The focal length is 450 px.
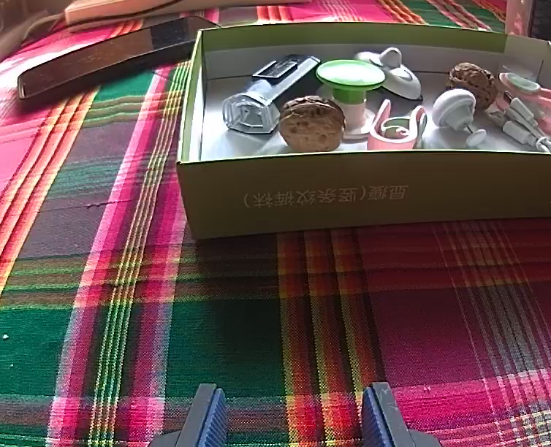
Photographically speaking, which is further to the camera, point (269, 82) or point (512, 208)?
point (269, 82)

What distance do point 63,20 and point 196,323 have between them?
0.459m

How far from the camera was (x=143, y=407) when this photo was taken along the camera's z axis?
0.123 m

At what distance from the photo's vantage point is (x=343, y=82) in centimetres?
20.1

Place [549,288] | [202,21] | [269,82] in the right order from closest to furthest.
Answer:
[549,288], [269,82], [202,21]

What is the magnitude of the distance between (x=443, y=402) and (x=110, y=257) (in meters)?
0.131

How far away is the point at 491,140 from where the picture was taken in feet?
0.729

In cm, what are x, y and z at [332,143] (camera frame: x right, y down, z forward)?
(2.5, -3.6, 19.8)

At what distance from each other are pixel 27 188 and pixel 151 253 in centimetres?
9.4

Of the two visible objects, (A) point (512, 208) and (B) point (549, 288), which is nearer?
(B) point (549, 288)

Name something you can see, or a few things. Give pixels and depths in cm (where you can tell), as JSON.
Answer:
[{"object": "shallow green-and-white cardboard box", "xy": [410, 196], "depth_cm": 16.3}, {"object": "dark phone", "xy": [103, 69], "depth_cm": 28.5}, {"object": "green-topped spool", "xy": [351, 79], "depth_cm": 20.2}, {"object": "small white cable", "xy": [522, 131]}]

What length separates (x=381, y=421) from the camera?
93mm

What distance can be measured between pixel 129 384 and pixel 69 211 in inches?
3.82

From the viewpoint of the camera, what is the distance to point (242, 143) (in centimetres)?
21.6

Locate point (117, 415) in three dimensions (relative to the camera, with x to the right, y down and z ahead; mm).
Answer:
(-48, 56, 121)

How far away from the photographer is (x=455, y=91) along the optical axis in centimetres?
21.1

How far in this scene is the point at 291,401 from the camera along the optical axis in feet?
0.405

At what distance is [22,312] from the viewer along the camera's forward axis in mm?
150
